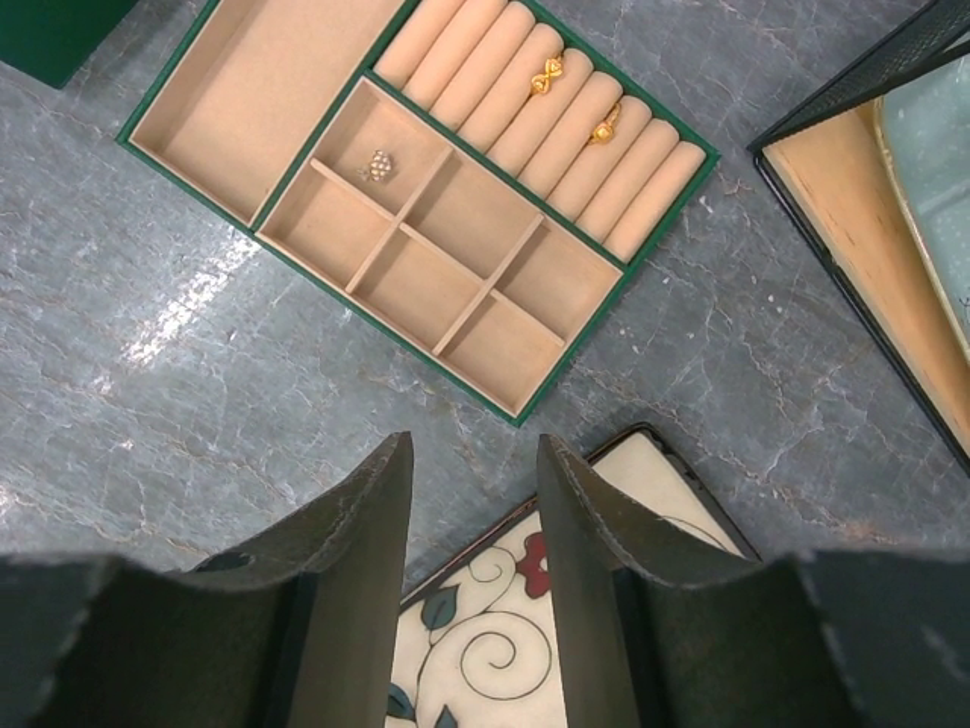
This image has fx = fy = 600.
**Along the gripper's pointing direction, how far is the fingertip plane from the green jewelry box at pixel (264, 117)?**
18.0cm

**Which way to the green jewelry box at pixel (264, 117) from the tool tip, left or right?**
left

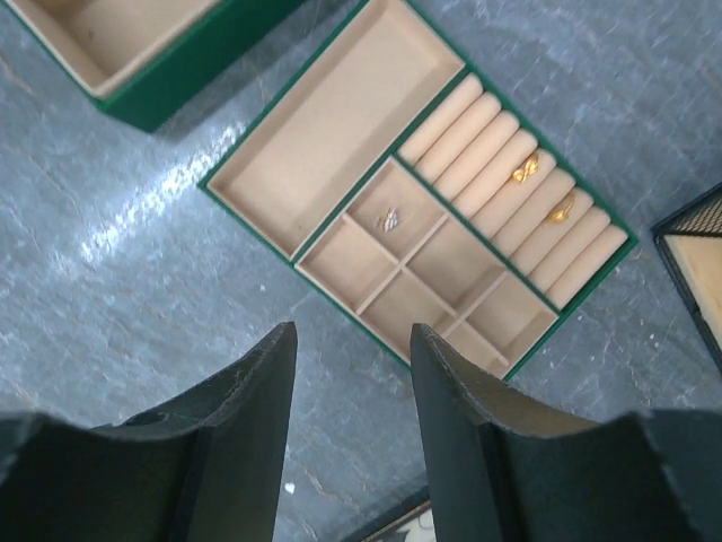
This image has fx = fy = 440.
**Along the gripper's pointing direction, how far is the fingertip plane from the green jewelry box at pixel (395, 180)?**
13.4cm

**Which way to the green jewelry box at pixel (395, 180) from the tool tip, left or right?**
right

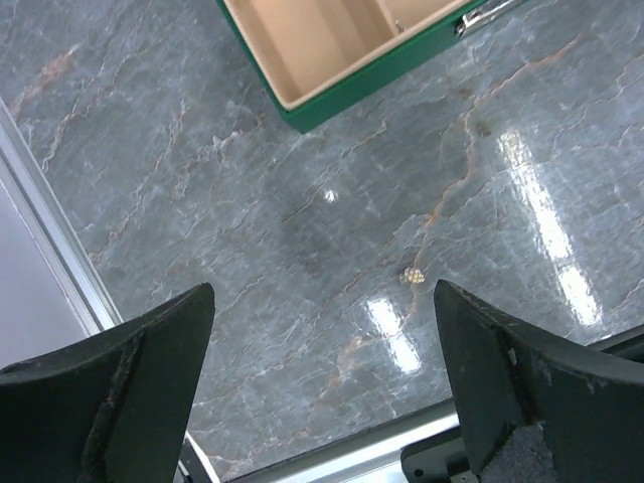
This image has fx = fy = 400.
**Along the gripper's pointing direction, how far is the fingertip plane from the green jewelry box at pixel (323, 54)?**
16.4cm

